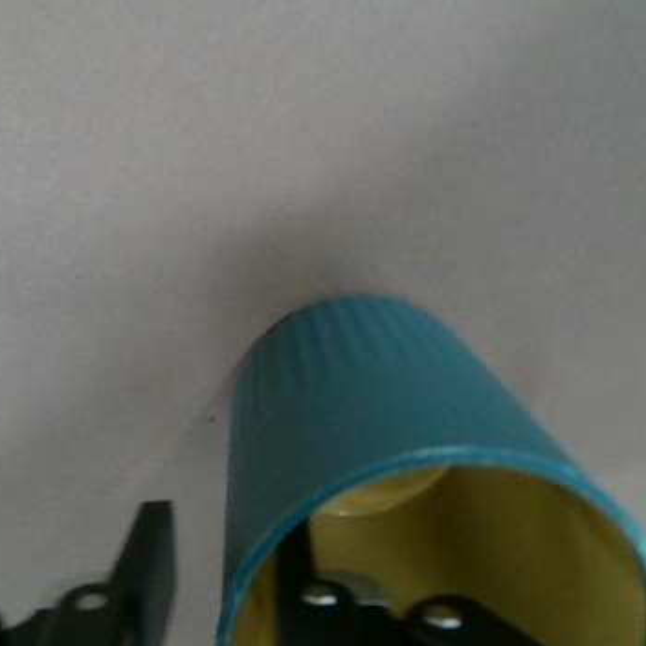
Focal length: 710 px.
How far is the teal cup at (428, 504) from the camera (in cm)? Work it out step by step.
Real span ≈ 7.1 cm
Edges: (227, 508), (616, 501)
Span in the image = √((616 − 227)² + (508 − 501)²) = 389 px
Distance from the camera = focal length × real span ÷ span in the image = 710 × 7.1 ÷ 389 = 13.0 cm
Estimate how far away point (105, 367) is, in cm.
20.8
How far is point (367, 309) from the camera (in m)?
0.19
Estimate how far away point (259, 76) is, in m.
0.19
